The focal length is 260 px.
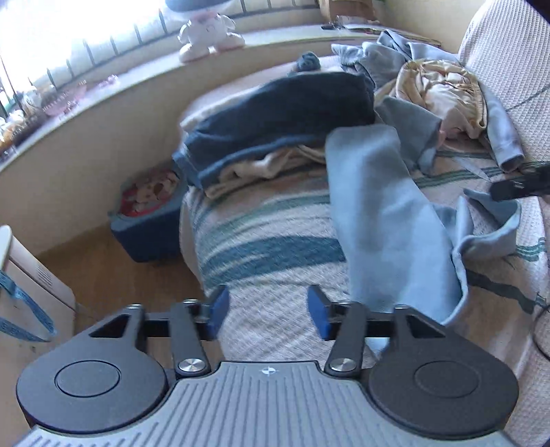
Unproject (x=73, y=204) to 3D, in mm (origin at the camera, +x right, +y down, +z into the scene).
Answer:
(-720, -94, 743)

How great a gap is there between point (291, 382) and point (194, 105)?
0.639m

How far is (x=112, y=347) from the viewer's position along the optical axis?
0.201 feet

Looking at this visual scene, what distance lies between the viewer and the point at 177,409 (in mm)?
44

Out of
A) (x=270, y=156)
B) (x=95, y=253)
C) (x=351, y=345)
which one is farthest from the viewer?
(x=95, y=253)

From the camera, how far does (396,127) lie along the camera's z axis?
1.141 feet

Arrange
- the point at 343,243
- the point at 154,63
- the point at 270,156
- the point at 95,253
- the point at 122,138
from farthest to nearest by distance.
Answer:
the point at 95,253 → the point at 154,63 → the point at 122,138 → the point at 270,156 → the point at 343,243

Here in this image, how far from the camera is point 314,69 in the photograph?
401 millimetres

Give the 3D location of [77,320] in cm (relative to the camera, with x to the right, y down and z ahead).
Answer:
(-48.2, 22.9, 48.4)

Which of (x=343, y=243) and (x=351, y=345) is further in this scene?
(x=343, y=243)

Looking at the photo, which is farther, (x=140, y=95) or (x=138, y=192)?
(x=138, y=192)

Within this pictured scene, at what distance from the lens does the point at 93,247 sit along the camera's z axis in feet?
2.938

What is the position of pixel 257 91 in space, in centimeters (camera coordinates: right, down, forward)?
(-1.7, -21.3, 35.3)

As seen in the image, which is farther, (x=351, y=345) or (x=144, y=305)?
(x=144, y=305)

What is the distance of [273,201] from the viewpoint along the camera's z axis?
1.042ft

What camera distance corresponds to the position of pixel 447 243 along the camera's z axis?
0.666ft

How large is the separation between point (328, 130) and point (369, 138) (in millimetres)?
76

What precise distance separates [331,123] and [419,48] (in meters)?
0.397

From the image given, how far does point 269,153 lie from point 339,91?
5.70 inches

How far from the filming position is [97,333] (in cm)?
7.0

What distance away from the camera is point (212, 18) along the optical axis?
520 millimetres

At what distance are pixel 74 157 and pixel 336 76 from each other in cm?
79.0

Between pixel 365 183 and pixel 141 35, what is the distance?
3.901 ft
